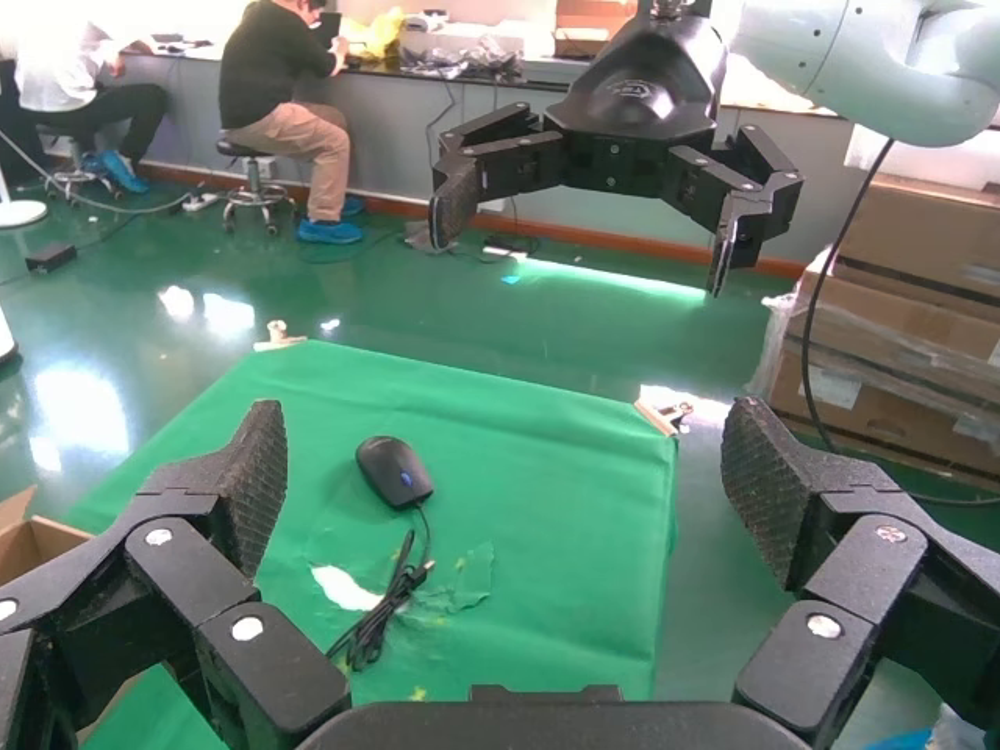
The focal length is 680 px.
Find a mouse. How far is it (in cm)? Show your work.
Pixel: (391, 464)
Edges: (372, 437), (416, 504)
Size in the image = sqrt((416 - 372)^2 + (504 - 437)^2) = 80 px
Real size: about 8.9 cm
Distance from the camera = focal length * real size / size in the image = 680 * 8.9 / 80 = 75.7 cm
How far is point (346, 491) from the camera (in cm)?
73.3
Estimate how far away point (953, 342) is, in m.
1.701
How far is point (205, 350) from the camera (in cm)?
249.5
